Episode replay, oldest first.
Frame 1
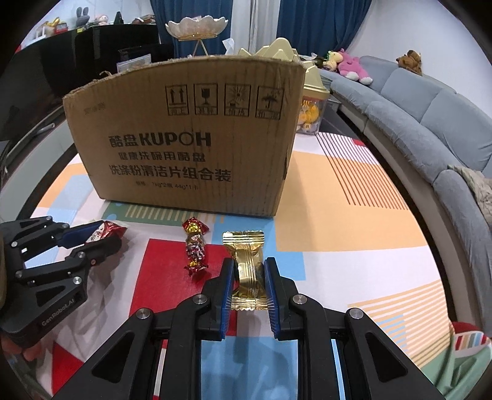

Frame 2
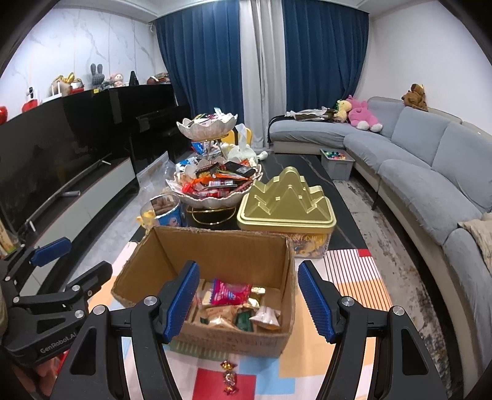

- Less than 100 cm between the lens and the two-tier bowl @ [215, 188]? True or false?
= true
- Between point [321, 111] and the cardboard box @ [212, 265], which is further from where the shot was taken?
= point [321, 111]
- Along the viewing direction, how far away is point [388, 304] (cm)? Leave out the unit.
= 28.0
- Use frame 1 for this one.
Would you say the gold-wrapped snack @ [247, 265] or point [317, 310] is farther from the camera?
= gold-wrapped snack @ [247, 265]
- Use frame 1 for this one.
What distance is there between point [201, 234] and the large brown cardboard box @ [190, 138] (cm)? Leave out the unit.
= 9.0
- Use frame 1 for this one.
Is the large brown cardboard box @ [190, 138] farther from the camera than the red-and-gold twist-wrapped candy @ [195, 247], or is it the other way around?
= red-and-gold twist-wrapped candy
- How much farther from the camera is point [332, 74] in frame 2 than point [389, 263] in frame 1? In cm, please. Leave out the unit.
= 170.8
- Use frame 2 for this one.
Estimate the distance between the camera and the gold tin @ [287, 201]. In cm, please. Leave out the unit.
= 36.1
